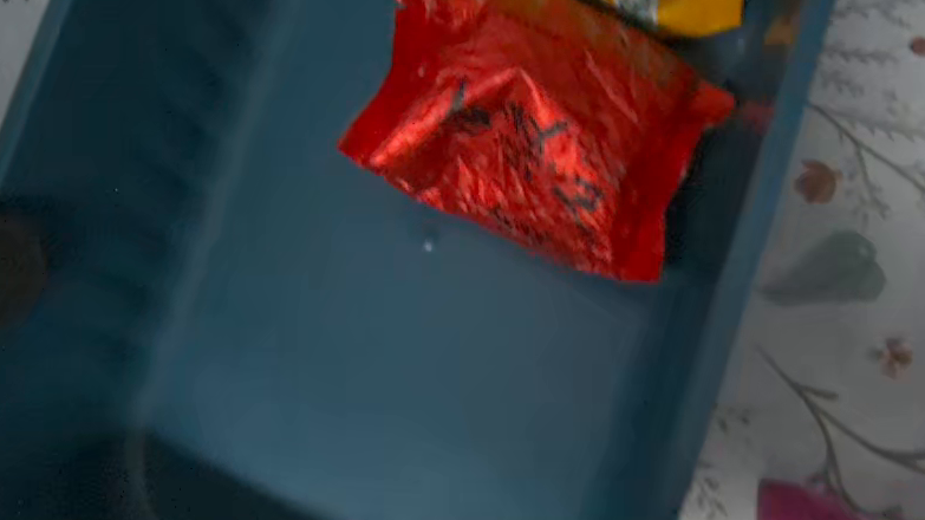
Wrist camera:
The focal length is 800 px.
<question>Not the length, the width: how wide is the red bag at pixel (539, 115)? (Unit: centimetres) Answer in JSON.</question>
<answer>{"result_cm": 8}</answer>
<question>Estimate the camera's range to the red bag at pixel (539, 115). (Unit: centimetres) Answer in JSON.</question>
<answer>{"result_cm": 19}</answer>
